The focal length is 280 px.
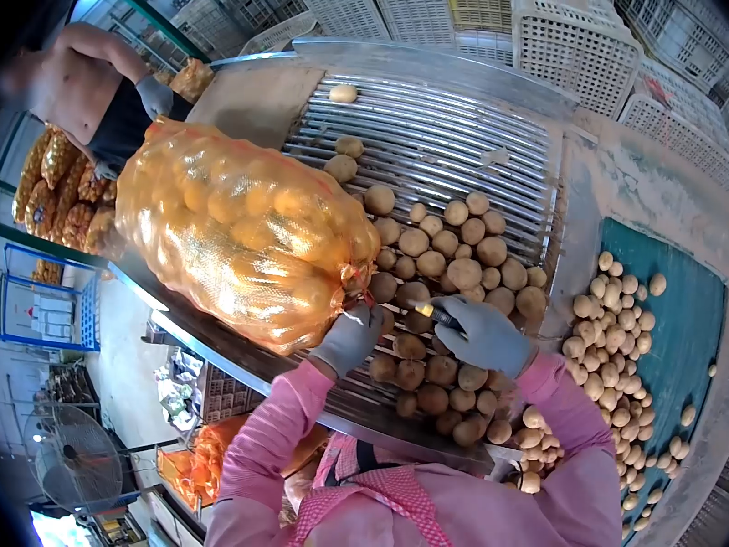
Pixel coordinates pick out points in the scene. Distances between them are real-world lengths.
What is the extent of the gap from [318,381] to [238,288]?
0.156m

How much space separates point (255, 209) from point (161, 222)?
0.185 meters

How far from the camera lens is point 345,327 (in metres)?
0.390

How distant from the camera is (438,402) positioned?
441 mm

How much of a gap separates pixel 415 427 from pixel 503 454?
0.189 meters

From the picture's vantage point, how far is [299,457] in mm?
1000

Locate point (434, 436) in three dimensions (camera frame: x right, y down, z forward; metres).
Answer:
(0.125, 0.298, 0.442)

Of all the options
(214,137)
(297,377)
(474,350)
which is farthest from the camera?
(214,137)

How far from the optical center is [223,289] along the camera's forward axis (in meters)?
0.334

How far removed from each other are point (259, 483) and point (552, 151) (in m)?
0.828

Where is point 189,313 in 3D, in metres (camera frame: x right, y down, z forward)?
(-0.423, 0.093, 0.580)

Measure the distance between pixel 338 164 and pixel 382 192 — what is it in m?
0.111

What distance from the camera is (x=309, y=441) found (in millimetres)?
1073

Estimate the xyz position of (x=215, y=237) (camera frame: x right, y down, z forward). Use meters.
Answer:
(-0.194, -0.047, 0.330)

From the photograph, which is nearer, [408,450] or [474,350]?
[474,350]

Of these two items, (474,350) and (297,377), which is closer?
(474,350)

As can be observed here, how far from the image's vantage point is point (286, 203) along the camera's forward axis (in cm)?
32.8

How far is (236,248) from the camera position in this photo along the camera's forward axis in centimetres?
32.6

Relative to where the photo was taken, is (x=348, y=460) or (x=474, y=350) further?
(x=348, y=460)

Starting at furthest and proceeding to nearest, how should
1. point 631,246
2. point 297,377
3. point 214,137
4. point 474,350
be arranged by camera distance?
point 631,246, point 214,137, point 297,377, point 474,350

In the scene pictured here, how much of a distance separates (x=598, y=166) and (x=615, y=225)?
179 millimetres

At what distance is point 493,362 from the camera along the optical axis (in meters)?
0.303

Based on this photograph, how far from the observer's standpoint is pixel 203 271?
0.337 metres
